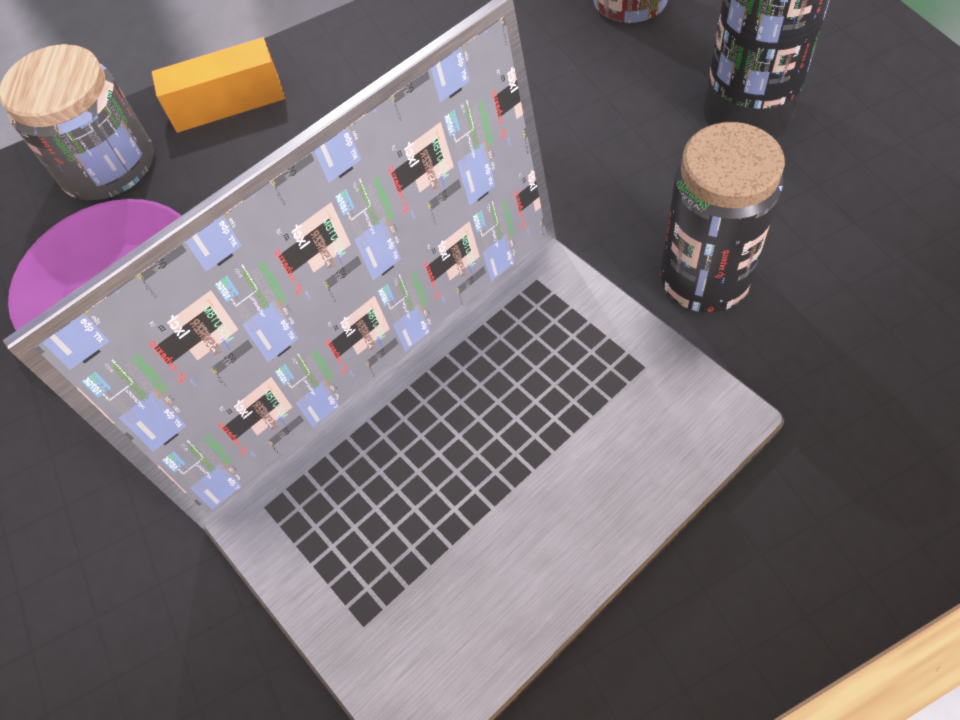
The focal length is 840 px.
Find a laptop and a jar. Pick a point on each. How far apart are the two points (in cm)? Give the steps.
Laptop: at (405, 391), depth ≈ 61.5 cm
Jar: at (720, 215), depth ≈ 53.7 cm
Gap in the image plane ≈ 23.7 cm
Depth gap = 61.5 - 53.7 = 7.8 cm
Distance = sqrt(gap in the image plane^2 + depth gap^2) = sqrt(23.7^2 + 7.8^2) = 25.0 cm
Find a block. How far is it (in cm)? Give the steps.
Location: (218, 85)
Edge pixels: (161, 103), (274, 67)
Size in pixels = sqrt((274 - 161)^2 + (103 - 67)^2) = 119 px
Physical size ≈ 10.6 cm
Distance = focal length * physical size / size in pixels = 840 * 10.6 / 119 = 74.8 cm
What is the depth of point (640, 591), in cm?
54.2
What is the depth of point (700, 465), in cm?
56.7
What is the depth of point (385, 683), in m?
0.517
